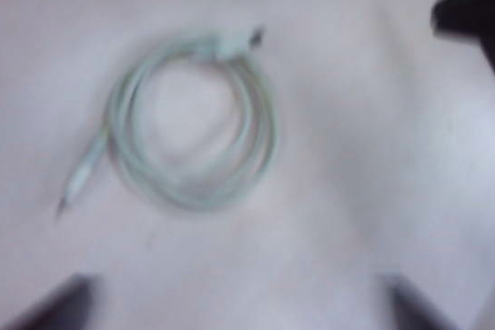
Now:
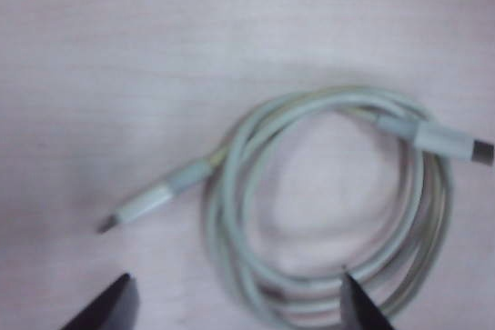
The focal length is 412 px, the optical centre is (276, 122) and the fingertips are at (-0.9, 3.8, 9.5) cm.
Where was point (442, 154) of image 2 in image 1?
[233, 55]
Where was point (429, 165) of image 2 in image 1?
[239, 69]
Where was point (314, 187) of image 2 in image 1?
[181, 120]
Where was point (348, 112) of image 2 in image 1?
[171, 65]
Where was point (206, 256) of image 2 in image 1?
[134, 195]
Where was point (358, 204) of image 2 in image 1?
[214, 114]
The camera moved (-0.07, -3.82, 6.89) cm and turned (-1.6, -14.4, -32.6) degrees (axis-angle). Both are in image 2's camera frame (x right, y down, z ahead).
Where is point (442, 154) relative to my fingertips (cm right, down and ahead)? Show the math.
Same point in image 1: (233, 55)
Lens distortion: small
Without the rotation = (233, 55) rotated by (1.6, 14.4, 32.6) degrees = (379, 59)
Disparity in y = 59 - 154 = -95 px
Pixels from centre = 59 - 122 = -63 px
Depth = (focal length * move down - pixels from centre * move ahead) / disparity = (412 * (-3.82) - (-63) * 6.89) / (-95) = (-1573.84 - (-434.07)) / (-95) = -1139.77 / (-95) = 12.0 cm
Right of the camera = (x - centre x) * depth / focal length = (442 - 276) * 12.0 / 412 = 4.8 cm
Down from the camera = (y - centre y) * depth / focal length = (154 - 122) * 12.0 / 412 = 0.9 cm
Offset = (right, down, depth) - fingertips = (4.8, 0.9, 12.0) - (-0.9, 3.8, 9.5) = (5.7, -2.9, 2.5) cm
Between the fingers? no
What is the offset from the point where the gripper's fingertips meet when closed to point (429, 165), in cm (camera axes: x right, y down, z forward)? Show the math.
Same point in image 1: (239, 69)
Lens distortion: small
Without the rotation = (239, 69) rotated by (1.6, 14.4, 32.6) degrees = (376, 74)
Disparity in y = 74 - 165 = -91 px
Pixels from centre = 74 - 122 = -48 px
Depth = (focal length * move down - pixels from centre * move ahead) / disparity = (412 * (-3.82) - (-48) * 6.89) / (-91) = (-1573.84 - (-330.72)) / (-91) = -1243.12 / (-91) = 13.7 cm
Right of the camera = (x - centre x) * depth / focal length = (429 - 276) * 13.7 / 412 = 5.1 cm
Down from the camera = (y - centre y) * depth / focal length = (165 - 122) * 13.7 / 412 = 1.4 cm
Offset = (right, down, depth) - fingertips = (5.1, 1.4, 13.7) - (-0.9, 3.8, 9.5) = (6.0, -2.4, 4.2) cm
Between the fingers? no
